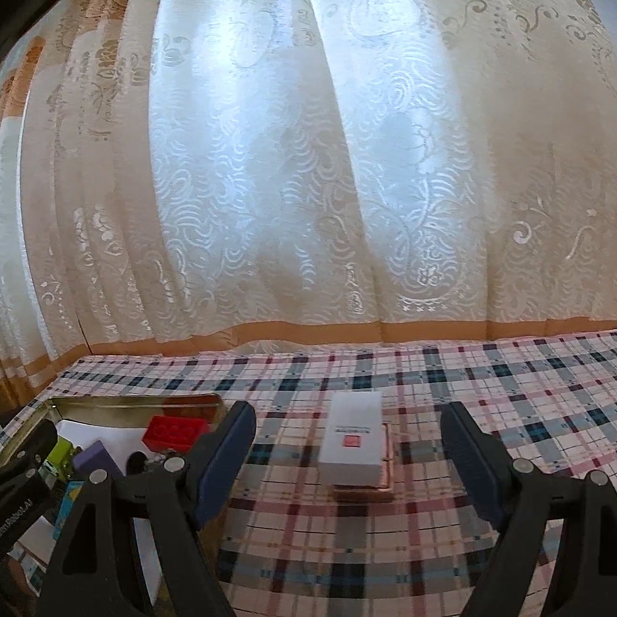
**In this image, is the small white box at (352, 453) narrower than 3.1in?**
Yes

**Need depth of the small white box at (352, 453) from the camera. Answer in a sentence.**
From the lens, the small white box at (352, 453) is about 17.7cm away.

